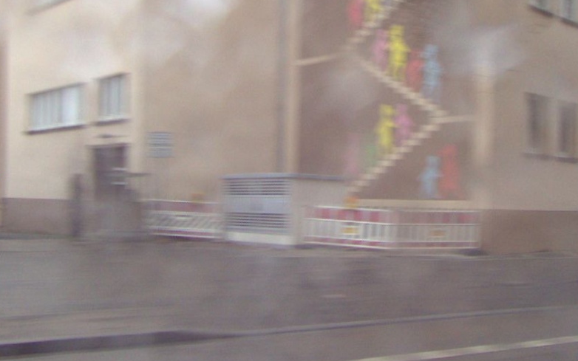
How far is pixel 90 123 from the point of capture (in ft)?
72.4

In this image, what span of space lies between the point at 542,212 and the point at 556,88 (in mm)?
3392

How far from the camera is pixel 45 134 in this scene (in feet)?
80.0

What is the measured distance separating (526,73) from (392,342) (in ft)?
25.7

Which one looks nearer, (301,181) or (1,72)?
(301,181)

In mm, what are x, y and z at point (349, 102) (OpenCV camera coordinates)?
(1767, -2169, 21390)

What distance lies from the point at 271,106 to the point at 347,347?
914cm

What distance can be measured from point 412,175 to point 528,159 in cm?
405

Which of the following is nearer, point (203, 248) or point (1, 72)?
point (203, 248)

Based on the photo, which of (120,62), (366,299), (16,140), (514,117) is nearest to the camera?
(366,299)

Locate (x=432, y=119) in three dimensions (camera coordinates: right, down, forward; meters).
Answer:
(3.77, -1.53, 19.24)

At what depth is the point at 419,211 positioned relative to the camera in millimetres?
17559

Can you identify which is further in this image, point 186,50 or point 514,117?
point 186,50

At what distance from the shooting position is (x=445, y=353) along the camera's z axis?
56.7 ft

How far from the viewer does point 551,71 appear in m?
20.4

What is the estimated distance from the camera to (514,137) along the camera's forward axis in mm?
19011

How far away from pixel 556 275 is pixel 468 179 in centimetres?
510

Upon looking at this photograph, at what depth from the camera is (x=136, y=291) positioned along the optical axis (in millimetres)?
19518

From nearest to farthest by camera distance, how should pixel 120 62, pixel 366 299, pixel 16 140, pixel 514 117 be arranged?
pixel 366 299, pixel 514 117, pixel 120 62, pixel 16 140

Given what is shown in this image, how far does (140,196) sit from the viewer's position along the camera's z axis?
65.3 feet

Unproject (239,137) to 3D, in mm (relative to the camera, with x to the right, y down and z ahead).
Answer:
(-1545, -1272, 22684)

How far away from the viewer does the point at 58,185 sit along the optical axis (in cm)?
2357

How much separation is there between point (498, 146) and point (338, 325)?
601 centimetres
